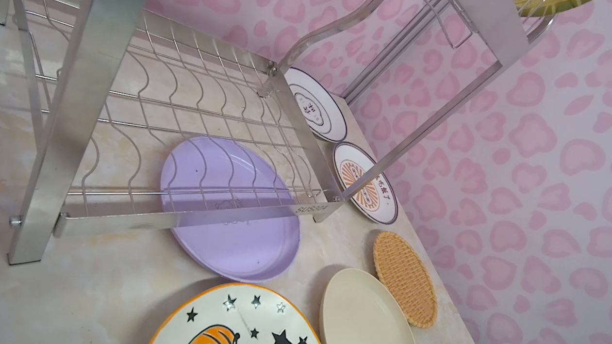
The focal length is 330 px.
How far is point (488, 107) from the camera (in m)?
0.761
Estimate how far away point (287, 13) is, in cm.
67.0
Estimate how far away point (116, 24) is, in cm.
14.5
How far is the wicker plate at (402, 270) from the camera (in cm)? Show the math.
Real size ≈ 17.7 cm
Edges: (378, 237), (435, 319)
Size in pixels = √((435 - 378)² + (319 - 237)²) = 100 px
Depth = focal length · real size / size in pixels = 330 · 17.7 / 100 = 58.4 cm
